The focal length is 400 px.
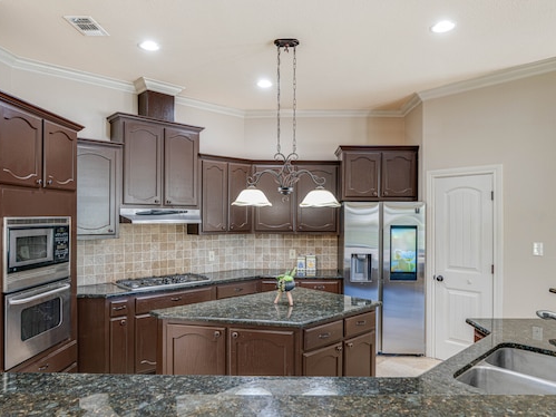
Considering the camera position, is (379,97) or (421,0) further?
(379,97)

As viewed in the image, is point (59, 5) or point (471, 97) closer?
point (59, 5)

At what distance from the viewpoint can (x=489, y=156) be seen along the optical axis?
153 inches

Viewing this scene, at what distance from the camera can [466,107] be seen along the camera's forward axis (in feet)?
13.4

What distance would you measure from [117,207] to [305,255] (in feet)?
7.61

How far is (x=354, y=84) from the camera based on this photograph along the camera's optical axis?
415 cm

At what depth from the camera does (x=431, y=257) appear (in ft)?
14.2

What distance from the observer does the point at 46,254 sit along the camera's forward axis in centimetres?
280

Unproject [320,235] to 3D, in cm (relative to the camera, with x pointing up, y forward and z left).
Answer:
(-35, 503, -54)

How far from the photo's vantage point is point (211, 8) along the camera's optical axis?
2.68m

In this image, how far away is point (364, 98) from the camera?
15.2ft

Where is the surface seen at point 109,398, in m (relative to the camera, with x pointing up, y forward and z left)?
(-0.46, 0.98, 0.41)

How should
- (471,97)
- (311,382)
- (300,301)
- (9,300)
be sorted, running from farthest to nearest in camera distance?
1. (471,97)
2. (300,301)
3. (9,300)
4. (311,382)

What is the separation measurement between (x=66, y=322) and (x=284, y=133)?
11.0ft

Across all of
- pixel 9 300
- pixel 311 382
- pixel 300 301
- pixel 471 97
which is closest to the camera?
pixel 311 382

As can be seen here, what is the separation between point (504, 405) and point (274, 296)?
2475 millimetres

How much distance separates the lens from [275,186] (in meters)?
4.90

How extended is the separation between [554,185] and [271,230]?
2938mm

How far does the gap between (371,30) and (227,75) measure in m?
1.58

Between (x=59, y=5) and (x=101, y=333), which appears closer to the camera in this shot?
(x=59, y=5)

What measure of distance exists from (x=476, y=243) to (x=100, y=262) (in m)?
3.77

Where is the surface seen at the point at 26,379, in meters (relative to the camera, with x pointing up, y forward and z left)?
(-0.58, 1.37, 0.85)

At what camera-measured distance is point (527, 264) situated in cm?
360
